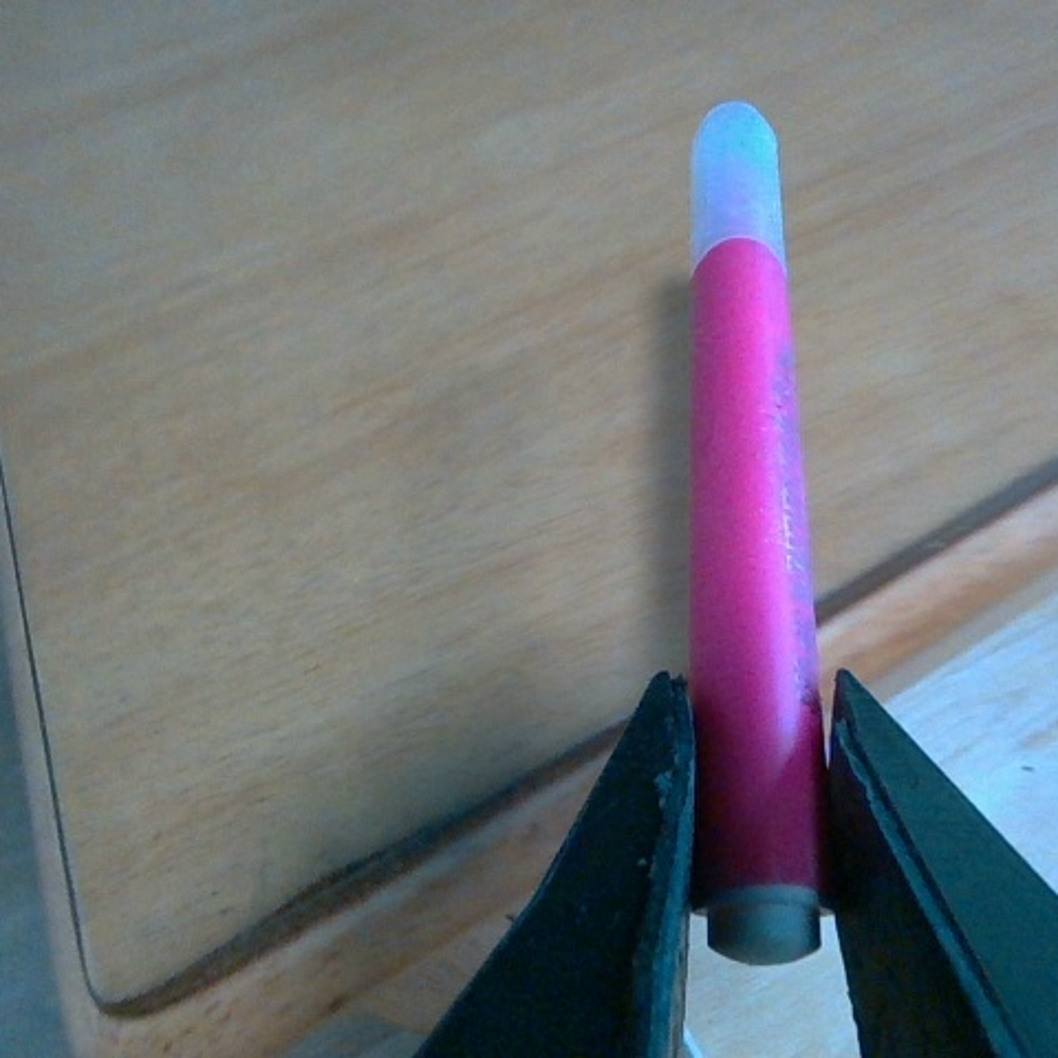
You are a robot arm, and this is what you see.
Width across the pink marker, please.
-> 15 millimetres
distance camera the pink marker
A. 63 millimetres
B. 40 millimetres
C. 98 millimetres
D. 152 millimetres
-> C
